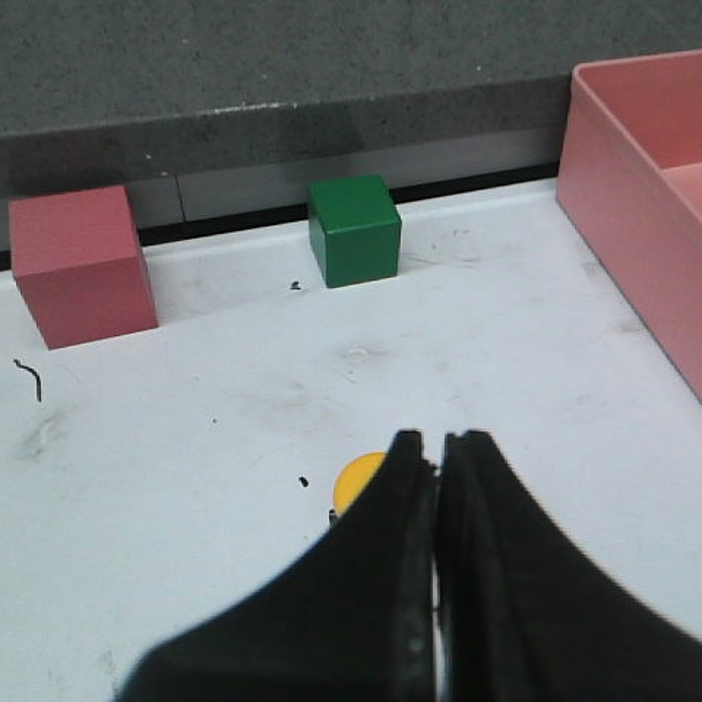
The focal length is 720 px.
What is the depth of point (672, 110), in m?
0.535
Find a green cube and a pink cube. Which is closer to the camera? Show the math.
Green cube: pixel (353, 212), depth ≈ 44.1 cm
Pink cube: pixel (79, 269), depth ≈ 37.4 cm
Compare the depths: 37.4 < 44.1
Answer: pink cube
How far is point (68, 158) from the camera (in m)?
0.404
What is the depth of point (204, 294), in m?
0.448
